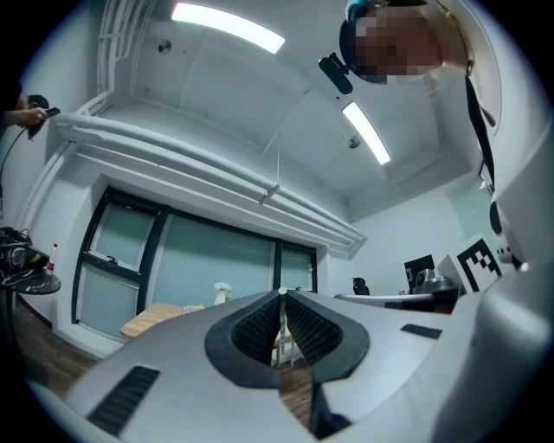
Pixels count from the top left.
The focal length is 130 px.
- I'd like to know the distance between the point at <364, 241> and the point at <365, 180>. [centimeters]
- about 147.9 cm
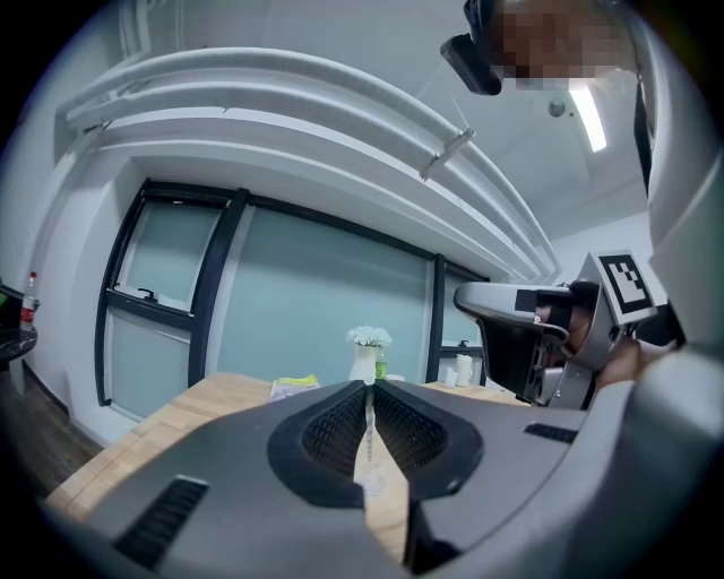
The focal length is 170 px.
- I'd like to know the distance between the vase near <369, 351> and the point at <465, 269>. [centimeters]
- about 165.3 cm
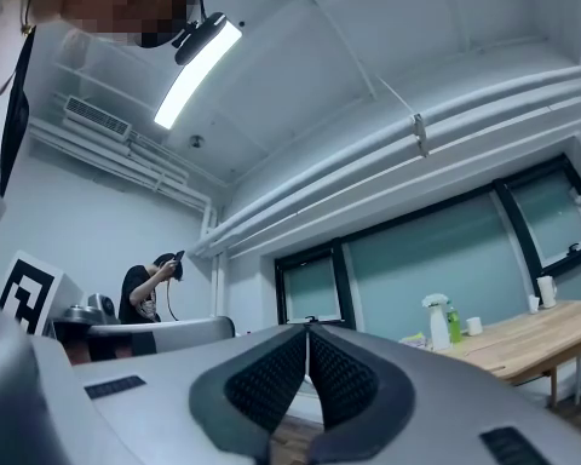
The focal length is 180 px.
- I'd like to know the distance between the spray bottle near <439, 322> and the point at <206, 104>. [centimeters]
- about 294.2 cm
